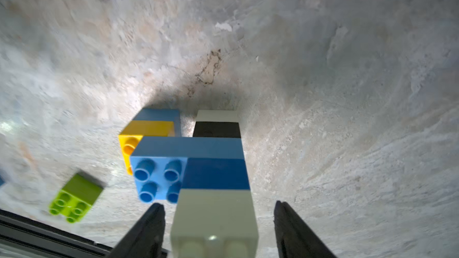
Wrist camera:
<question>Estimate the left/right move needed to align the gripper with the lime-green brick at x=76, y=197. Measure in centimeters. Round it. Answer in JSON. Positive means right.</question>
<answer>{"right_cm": -14}</answer>
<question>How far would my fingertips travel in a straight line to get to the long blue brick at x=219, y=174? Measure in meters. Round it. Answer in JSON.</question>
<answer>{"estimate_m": 0.02}</answer>
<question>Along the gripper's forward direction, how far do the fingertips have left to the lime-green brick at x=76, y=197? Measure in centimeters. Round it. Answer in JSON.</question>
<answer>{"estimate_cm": 5}</answer>
